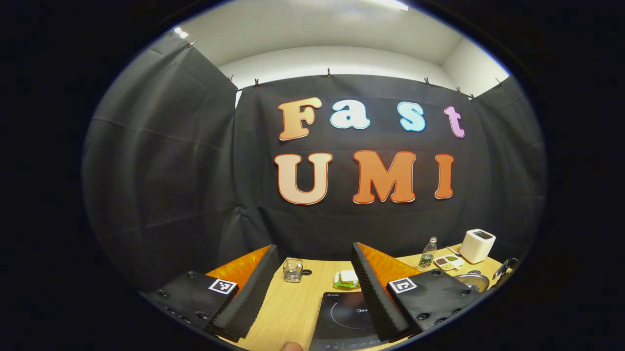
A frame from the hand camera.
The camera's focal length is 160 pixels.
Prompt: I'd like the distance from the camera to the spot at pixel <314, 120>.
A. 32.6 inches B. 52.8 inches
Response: A

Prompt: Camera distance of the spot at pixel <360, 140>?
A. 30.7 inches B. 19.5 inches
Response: A

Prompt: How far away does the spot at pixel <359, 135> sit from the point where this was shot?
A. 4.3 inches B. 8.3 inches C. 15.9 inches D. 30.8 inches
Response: D

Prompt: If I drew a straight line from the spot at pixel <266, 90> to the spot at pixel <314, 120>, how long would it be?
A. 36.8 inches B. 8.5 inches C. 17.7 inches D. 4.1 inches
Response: C

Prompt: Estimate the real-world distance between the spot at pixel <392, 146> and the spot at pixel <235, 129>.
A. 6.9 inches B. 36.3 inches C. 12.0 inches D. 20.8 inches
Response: B

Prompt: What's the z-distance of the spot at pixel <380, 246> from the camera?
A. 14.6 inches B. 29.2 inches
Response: B

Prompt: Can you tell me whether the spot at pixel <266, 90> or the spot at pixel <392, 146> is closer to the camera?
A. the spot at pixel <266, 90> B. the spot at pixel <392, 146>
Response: B

